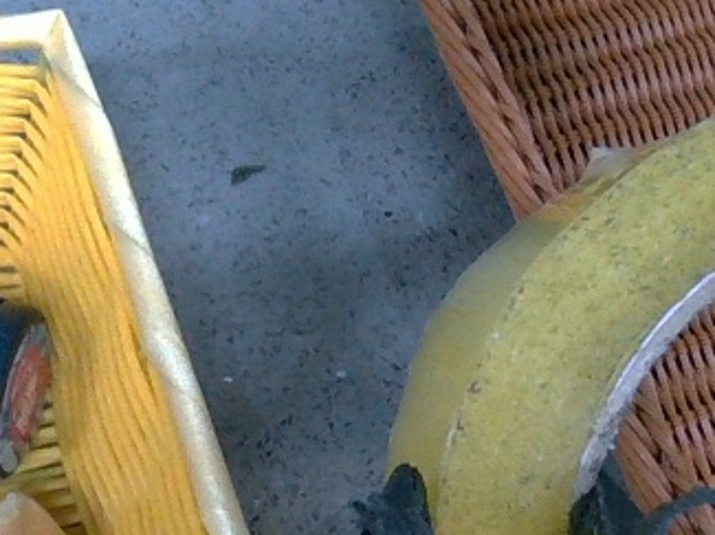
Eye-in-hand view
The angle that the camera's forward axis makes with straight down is 25 deg.
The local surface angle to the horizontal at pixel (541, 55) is 3 deg.
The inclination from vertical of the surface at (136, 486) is 24 deg.
